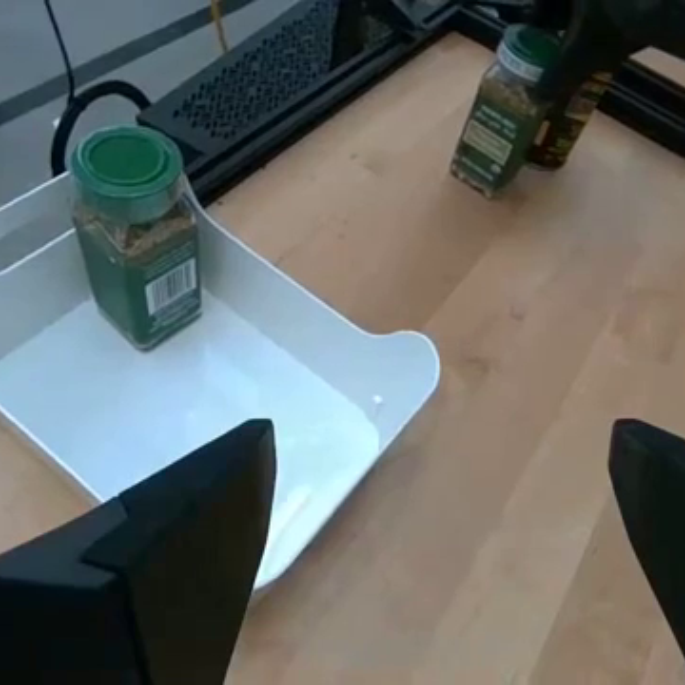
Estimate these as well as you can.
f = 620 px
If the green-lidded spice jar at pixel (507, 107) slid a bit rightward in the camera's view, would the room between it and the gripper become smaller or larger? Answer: larger
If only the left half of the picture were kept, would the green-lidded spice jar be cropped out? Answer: yes
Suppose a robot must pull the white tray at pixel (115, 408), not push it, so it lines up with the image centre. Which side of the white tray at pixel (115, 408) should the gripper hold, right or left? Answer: right
